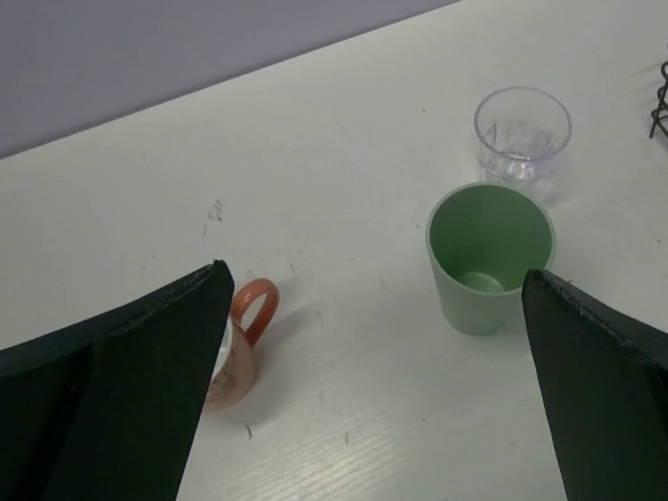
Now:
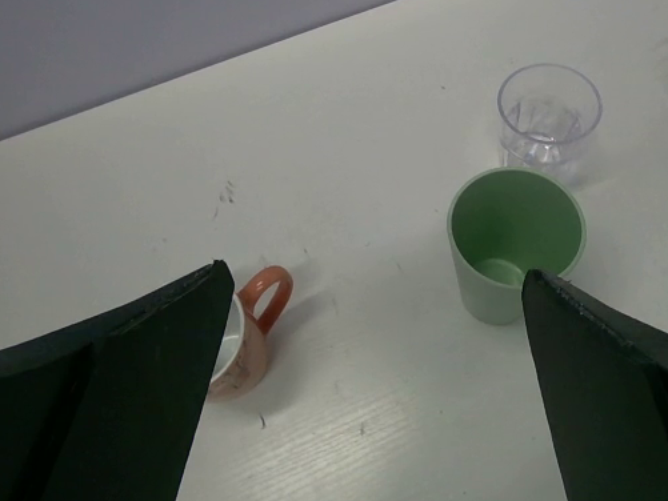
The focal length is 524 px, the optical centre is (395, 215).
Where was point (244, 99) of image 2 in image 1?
[235, 121]
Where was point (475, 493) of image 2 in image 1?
[456, 500]
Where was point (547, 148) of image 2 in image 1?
[523, 167]
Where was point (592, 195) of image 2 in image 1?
[566, 211]
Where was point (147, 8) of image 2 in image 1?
[143, 34]
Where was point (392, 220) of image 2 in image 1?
[377, 236]
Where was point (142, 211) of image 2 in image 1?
[132, 227]
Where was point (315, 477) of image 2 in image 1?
[299, 486]
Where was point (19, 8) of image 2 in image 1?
[20, 32]
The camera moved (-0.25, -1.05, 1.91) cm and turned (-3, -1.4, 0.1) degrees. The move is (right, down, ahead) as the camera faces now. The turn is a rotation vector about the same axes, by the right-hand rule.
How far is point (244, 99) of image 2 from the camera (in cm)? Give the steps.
Same point in image 1: (235, 121)
Lens distortion: small
Without the rotation = (235, 121) rotated by (3, 1.4, -0.1) degrees = (247, 93)
Shift in y = 93 − 99 = -6 px, too small to triangulate
Depth by eye ≈ 56.2 cm
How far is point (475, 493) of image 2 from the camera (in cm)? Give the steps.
Same point in image 1: (456, 500)
Lens distortion: small
Without the rotation = (456, 500) rotated by (3, 1.4, -0.1) degrees = (468, 466)
Shift in y = 466 − 493 = -27 px
Pixels from centre = 466 − 215 = 251 px
Depth = (focal length × move down − pixels from centre × move ahead) / shift = (524 × (-1.05) − 251 × 1.91) / (-27) = (-550.2 − 479.41) / (-27) = -1029.61 / (-27) = 38.1 cm
